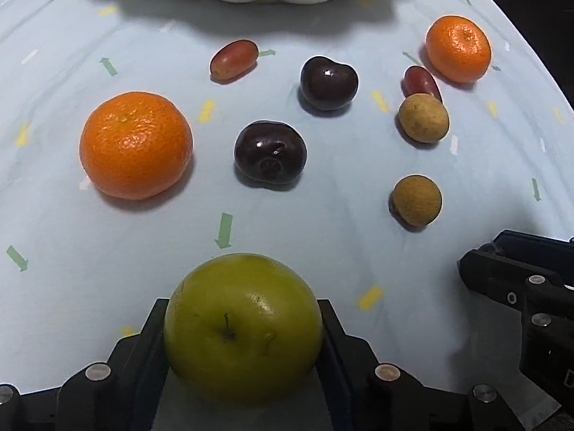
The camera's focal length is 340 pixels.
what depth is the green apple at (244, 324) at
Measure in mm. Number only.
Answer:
87
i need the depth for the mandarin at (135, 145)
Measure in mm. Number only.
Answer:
120
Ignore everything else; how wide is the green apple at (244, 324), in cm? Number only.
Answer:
4.6
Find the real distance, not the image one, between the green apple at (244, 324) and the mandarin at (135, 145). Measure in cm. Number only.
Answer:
7.5
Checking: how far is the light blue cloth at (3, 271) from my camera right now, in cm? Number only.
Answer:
12.6
